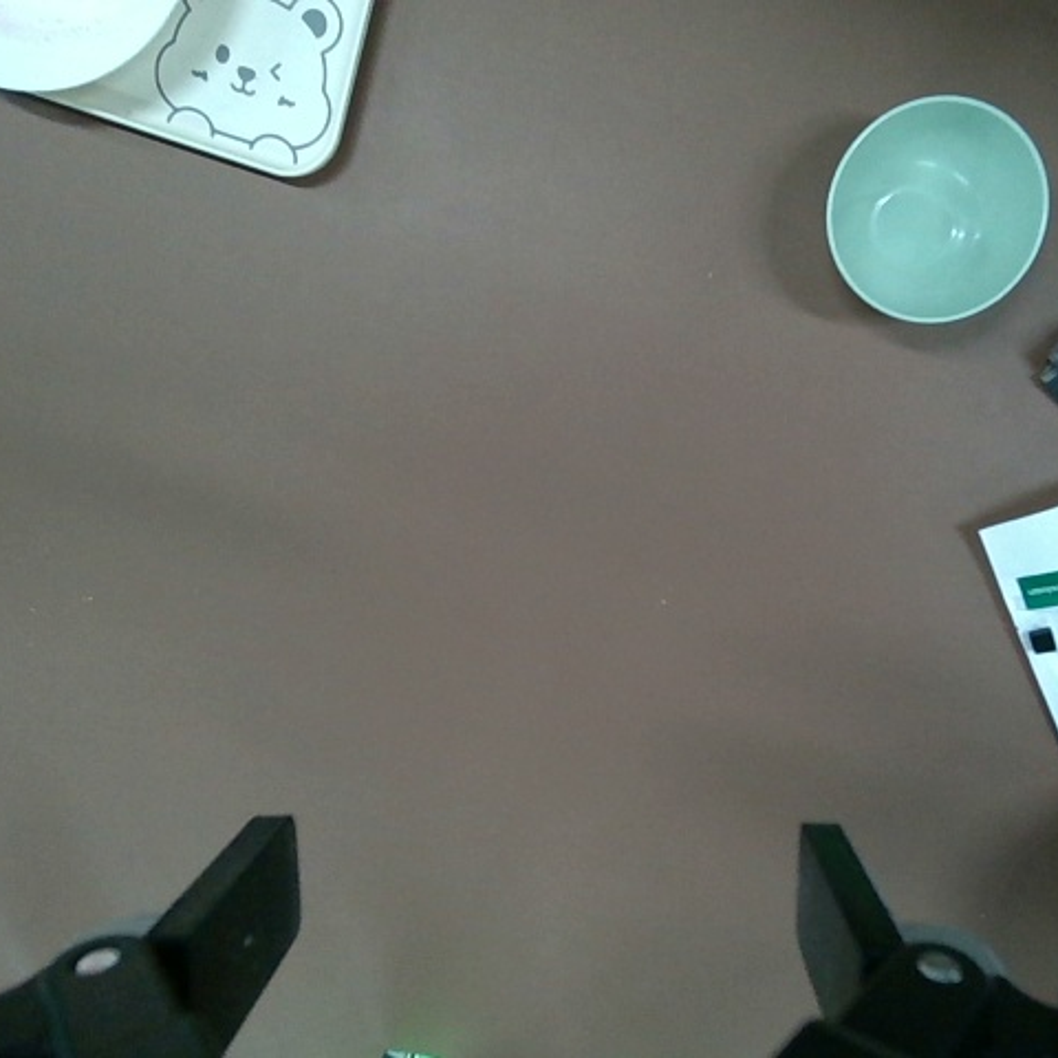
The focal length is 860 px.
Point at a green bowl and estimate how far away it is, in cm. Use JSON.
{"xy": [937, 203], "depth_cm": 50.9}
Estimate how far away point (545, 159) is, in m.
0.533
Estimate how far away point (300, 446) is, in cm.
57.9
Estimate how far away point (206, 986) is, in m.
0.115
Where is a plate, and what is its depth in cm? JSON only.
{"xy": [25, 45], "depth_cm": 54.1}
